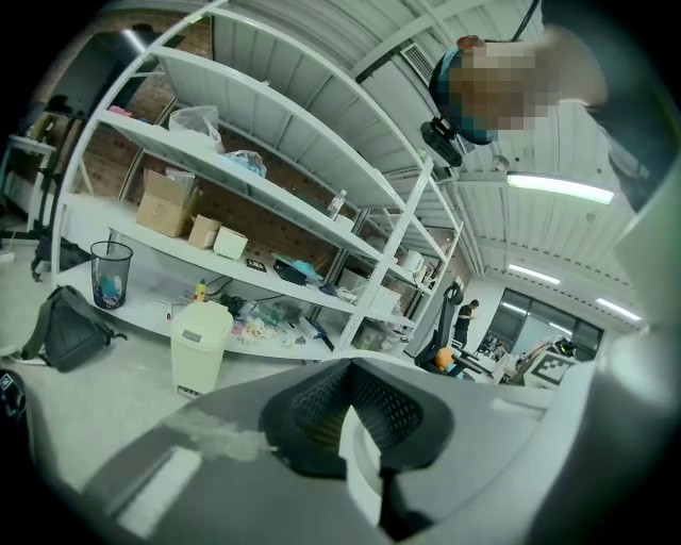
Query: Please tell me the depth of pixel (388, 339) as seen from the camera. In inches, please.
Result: 58.5
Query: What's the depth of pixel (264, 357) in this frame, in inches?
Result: 38.4
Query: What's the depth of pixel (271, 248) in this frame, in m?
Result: 1.285
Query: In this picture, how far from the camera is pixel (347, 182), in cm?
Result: 112.0
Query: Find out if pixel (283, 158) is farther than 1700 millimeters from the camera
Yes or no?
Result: no
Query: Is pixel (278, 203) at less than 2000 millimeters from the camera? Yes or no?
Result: yes
